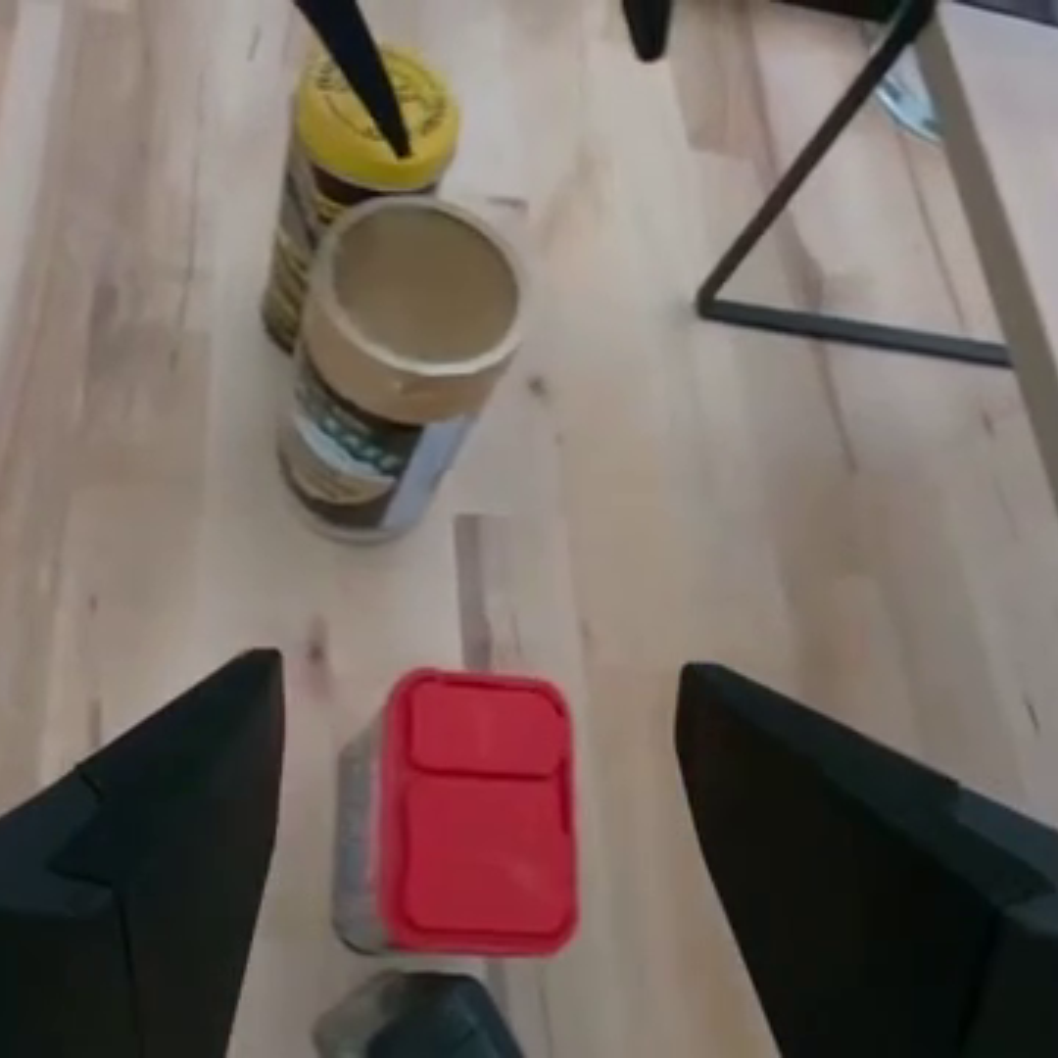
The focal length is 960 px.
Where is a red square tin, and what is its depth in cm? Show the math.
Position in the image: (480, 809)
Edge pixels: (456, 671), (456, 956)
Size in the image = 956 - 671 = 285 px
True size ≈ 6.6 cm
Depth = focal length * true size / size in the image = 960 * 6.6 / 285 = 22.2 cm
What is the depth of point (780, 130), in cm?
48.2
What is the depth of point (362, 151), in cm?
26.8
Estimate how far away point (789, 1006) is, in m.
0.083
